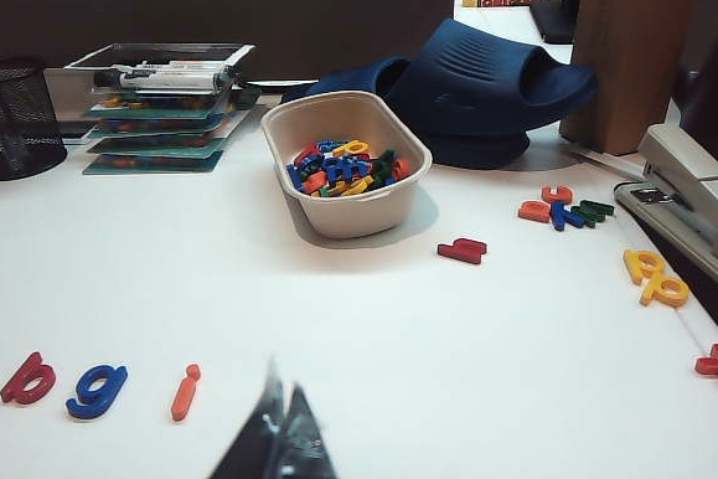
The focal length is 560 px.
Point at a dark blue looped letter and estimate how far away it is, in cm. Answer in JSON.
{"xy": [94, 391], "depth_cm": 30.2}
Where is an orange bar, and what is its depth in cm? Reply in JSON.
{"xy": [184, 393], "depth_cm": 29.9}
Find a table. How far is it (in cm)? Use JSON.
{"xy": [456, 380], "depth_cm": 30.3}
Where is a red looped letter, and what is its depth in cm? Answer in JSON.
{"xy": [26, 377], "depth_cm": 31.5}
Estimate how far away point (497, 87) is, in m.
0.483
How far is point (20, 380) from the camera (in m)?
0.312
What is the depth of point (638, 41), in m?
0.481
